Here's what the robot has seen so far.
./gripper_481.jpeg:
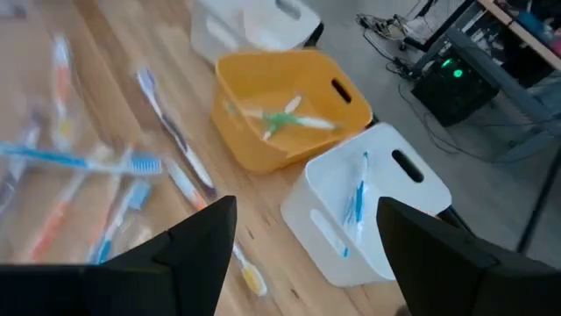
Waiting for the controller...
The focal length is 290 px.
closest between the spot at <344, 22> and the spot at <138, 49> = the spot at <138, 49>
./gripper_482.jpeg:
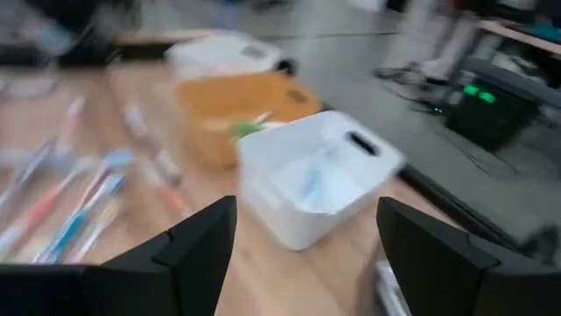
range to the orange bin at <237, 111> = 52.4 cm
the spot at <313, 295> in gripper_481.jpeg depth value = 30.5 cm
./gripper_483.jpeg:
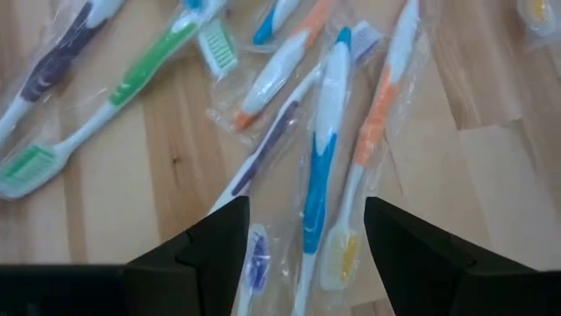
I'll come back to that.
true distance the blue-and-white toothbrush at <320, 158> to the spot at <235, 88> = 5.9 cm
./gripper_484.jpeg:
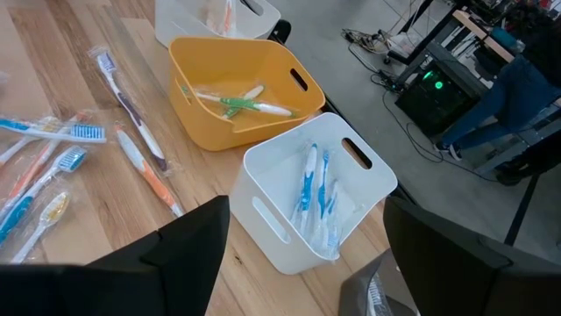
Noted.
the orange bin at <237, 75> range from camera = 46.6 cm
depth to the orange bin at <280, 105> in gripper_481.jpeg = 44.2 cm
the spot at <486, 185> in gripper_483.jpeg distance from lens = 16.3 cm
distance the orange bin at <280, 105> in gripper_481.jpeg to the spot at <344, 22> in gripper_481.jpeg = 291.0 cm
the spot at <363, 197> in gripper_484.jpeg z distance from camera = 40.4 cm
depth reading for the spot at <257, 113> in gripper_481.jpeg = 39.6 cm
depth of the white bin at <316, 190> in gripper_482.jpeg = 41.2 cm
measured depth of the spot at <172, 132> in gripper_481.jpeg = 33.4 cm
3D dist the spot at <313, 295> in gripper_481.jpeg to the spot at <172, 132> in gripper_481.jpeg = 24.2 cm
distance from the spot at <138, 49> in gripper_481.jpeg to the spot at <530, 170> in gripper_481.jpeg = 377.5 cm
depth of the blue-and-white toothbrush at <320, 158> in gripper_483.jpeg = 14.4 cm
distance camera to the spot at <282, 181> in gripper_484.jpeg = 39.3 cm
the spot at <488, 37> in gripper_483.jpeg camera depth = 18.1 cm
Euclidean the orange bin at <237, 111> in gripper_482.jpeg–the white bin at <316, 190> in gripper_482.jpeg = 21.8 cm
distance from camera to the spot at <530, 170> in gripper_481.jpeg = 292.2 cm
